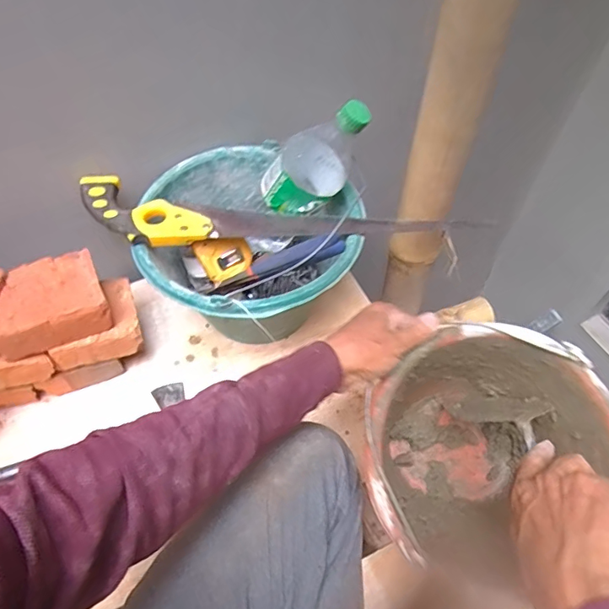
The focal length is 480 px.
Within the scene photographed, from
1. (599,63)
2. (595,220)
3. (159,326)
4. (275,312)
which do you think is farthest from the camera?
(595,220)

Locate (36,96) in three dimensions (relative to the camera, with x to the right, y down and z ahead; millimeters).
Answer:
(-261, -203, 473)

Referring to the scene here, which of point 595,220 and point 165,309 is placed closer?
point 165,309

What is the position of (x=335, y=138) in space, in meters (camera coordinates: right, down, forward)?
(0.033, -0.180, 0.518)

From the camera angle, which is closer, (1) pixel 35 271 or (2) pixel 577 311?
(1) pixel 35 271

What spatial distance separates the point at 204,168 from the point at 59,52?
259mm

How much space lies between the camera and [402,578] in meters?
0.53

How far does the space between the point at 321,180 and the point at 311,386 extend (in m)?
0.26

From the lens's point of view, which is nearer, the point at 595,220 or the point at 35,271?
the point at 35,271

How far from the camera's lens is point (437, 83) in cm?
48.2

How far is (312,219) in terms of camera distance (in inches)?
22.98

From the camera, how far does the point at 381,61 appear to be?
722mm

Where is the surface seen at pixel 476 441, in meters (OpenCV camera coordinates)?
(0.211, 0.169, 0.588)

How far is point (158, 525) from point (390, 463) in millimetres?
314

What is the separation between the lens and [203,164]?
660 mm

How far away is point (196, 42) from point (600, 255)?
89.1 centimetres

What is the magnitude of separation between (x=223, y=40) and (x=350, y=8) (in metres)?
0.21

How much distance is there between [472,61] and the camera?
1.477ft

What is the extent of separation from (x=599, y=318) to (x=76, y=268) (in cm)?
111.1

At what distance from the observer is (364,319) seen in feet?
1.45

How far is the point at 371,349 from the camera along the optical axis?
0.42 m

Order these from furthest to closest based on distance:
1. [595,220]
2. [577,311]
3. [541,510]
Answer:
[577,311]
[595,220]
[541,510]

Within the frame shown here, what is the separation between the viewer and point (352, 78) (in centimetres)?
71.8
